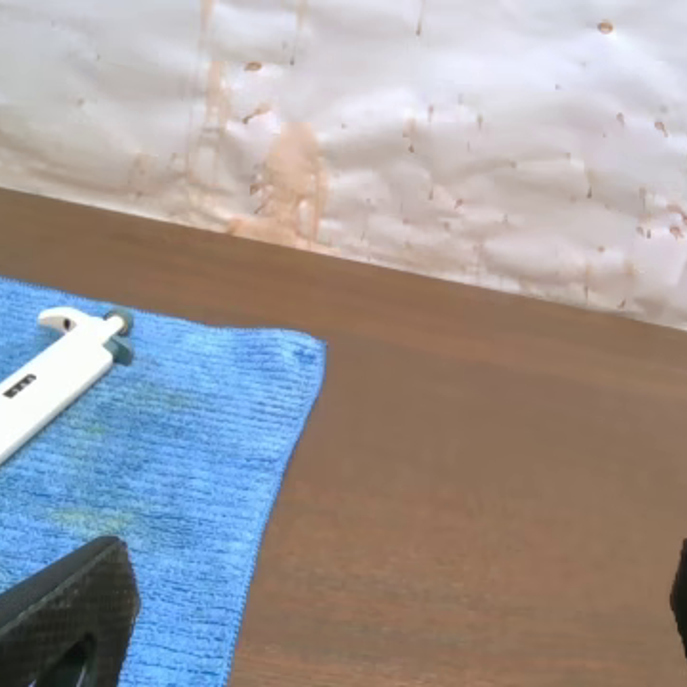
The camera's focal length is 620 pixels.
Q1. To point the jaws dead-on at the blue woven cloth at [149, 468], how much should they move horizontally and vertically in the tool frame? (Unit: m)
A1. left by 0.138m, down by 0.129m

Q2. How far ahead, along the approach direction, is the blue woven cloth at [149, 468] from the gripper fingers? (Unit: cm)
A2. about 18.3cm

